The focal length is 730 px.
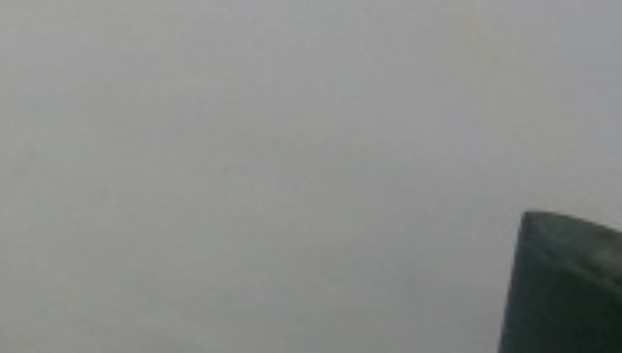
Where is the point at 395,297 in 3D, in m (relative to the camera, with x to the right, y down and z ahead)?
(0.018, 0.027, 0.167)

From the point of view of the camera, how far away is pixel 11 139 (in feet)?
0.602

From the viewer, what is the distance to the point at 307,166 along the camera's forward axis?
188 mm

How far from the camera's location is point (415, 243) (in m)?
0.176

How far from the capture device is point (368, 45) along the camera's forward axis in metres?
0.216

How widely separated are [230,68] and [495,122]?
0.071 m

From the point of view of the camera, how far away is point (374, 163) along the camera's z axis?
0.190m

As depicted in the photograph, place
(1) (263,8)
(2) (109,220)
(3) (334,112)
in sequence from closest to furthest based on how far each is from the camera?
(2) (109,220)
(3) (334,112)
(1) (263,8)

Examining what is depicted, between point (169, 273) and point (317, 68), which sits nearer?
point (169, 273)

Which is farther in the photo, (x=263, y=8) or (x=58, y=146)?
(x=263, y=8)

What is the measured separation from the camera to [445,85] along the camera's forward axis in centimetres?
20.9

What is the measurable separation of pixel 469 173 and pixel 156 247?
80 mm

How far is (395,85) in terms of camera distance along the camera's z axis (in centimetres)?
20.7

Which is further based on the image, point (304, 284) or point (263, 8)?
point (263, 8)

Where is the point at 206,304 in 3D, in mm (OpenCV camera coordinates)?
(-23, 29, 161)

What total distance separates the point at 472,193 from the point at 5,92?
125 millimetres

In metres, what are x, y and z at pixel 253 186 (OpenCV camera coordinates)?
(-0.014, 0.003, 0.182)

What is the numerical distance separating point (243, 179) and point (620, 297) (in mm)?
113

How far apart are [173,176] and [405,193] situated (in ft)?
0.187

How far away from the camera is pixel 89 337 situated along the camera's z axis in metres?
0.152

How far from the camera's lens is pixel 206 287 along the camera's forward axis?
0.163 meters

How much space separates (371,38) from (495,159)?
51 mm

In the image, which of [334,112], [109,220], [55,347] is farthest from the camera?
[334,112]
